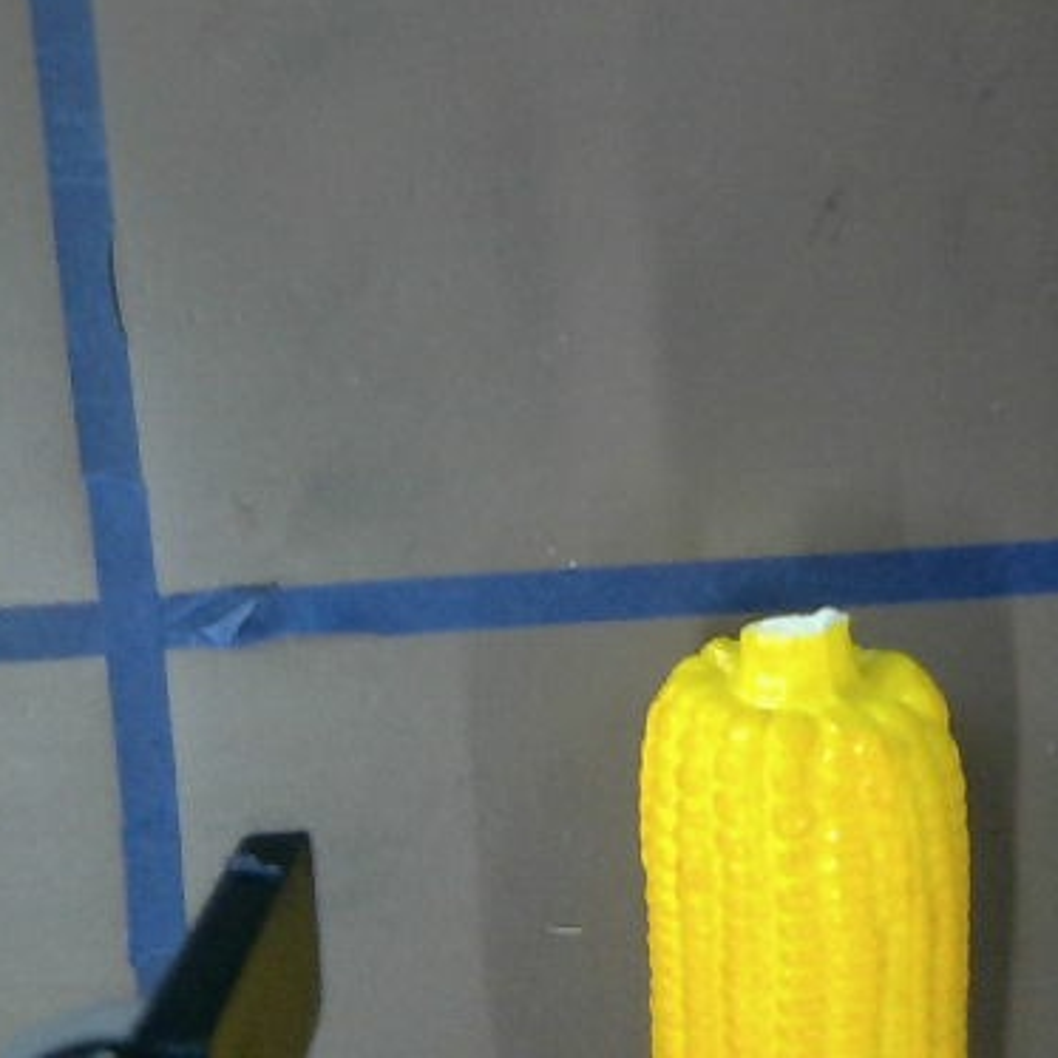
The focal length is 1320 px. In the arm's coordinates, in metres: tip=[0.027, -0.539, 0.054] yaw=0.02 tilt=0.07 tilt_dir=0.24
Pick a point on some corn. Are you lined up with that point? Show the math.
Corn: at (804, 775)
Going straight down, the gripper lands at: (675, 739)
Offset right in the image ≈ 0.018 m
Offset up in the image ≈ -0.002 m
Image right, in the arm's axes = (cos(yaw), sin(yaw)) = (cos(0.02), sin(0.02)) = (1.000, 0.020)
Image up, in the arm's axes = (-sin(yaw), cos(yaw)) = (-0.020, 1.000)
Move = offset right × image right + offset up × image up = 0.018 × (1.000, 0.020) + (-0.002) × (-0.020, 1.000) = (0.018, -0.002) m
Goal = tip + move = (0.027, -0.539) + (0.018, -0.002) = (0.045, -0.541) m
Length of the move = √(0.018² + (-0.002)²) = 0.018 m
Lined up (within 0.02 m)? 0.018 < 0.02, so yes
